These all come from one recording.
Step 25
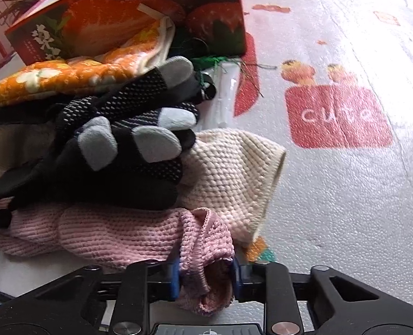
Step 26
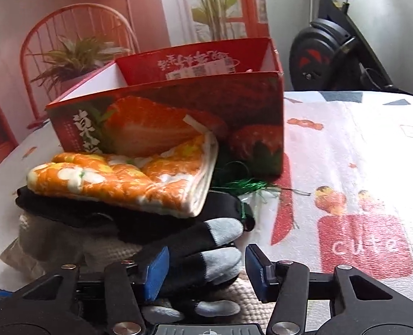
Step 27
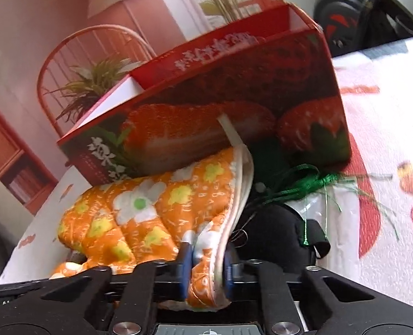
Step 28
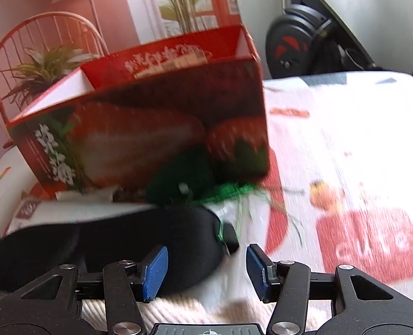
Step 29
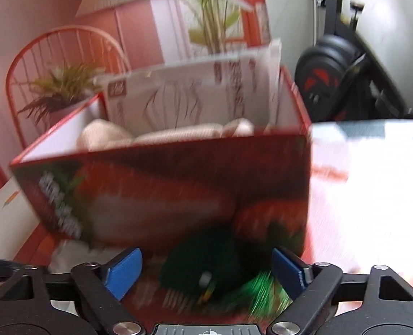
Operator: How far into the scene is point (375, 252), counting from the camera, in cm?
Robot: about 22.1cm
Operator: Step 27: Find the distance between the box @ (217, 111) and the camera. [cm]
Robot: about 23.6cm
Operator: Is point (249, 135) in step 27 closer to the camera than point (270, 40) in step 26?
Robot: yes
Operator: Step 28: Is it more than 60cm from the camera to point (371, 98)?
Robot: no
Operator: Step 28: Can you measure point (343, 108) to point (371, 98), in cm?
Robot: about 7.3cm
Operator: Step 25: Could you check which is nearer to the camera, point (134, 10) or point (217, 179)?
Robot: point (217, 179)
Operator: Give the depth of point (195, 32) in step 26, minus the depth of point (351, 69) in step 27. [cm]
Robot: 53.1cm
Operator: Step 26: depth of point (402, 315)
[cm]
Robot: about 5.0cm
